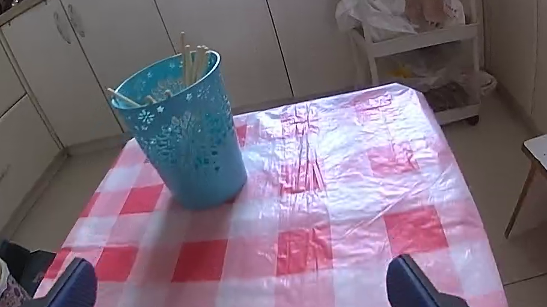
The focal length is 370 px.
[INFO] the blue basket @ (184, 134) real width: 4.2 inches
